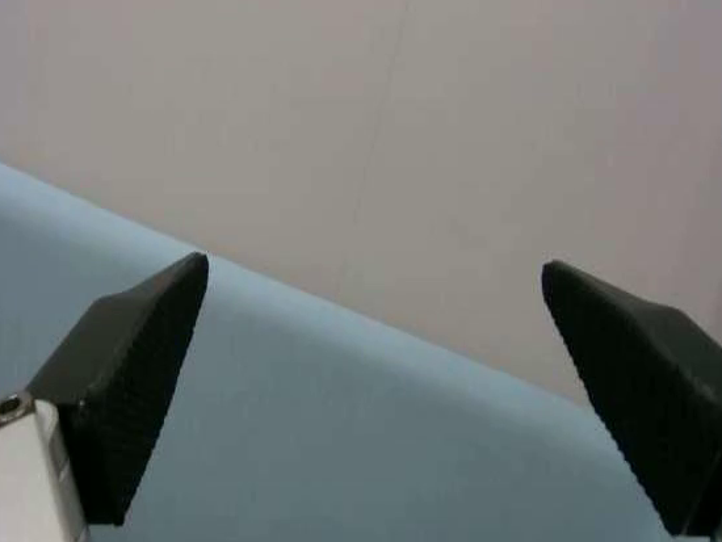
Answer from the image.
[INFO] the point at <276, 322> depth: 12.4 inches
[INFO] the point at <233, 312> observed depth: 12.3 inches
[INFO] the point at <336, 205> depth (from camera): 16.3 inches
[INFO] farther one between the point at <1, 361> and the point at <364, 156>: the point at <364, 156>
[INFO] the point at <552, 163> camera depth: 16.9 inches
